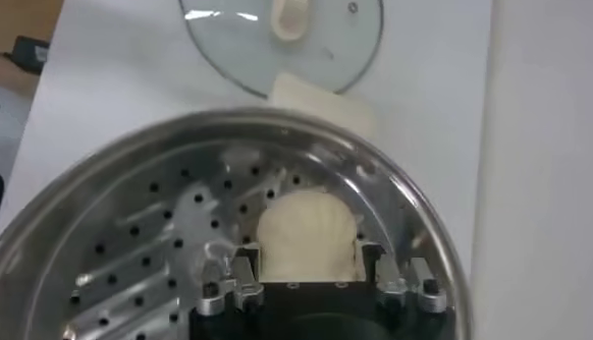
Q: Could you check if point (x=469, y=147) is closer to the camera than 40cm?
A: no
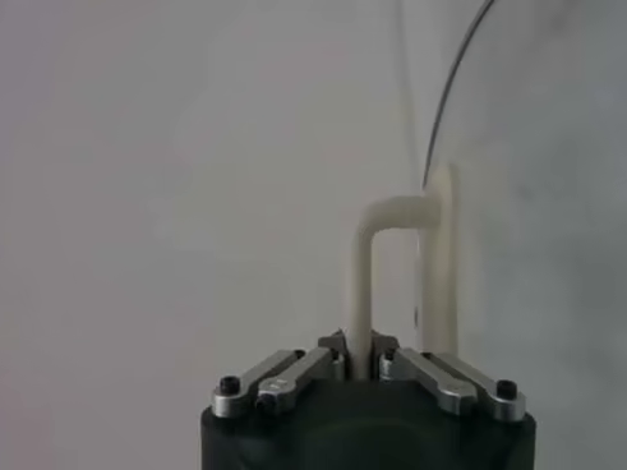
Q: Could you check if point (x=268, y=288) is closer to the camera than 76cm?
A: yes
